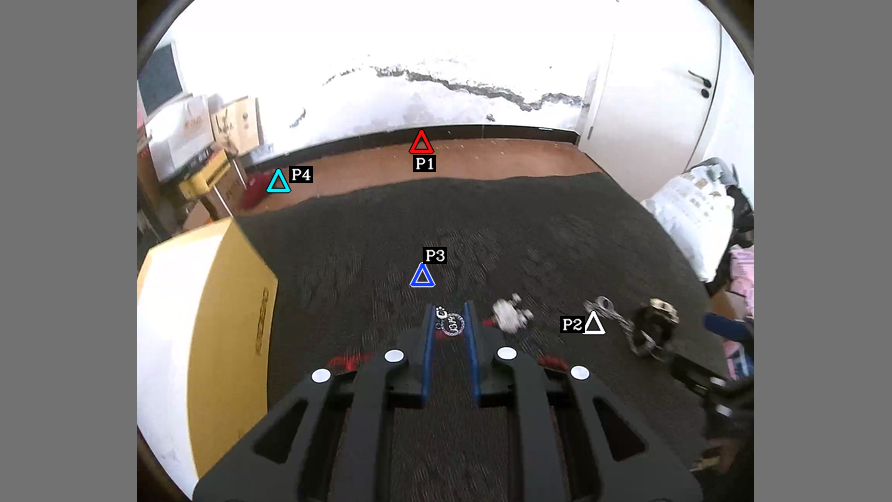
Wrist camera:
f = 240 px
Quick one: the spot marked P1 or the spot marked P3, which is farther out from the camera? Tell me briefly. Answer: The spot marked P1 is deeper.
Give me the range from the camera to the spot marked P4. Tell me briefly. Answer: Depth: 45.7 in.
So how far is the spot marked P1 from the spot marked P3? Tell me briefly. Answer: About 52.8 in, straight-line.
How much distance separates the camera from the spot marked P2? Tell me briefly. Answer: The spot marked P2 sits about 8.5 in away.
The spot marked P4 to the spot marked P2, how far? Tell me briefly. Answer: I'd say 63.7 in.
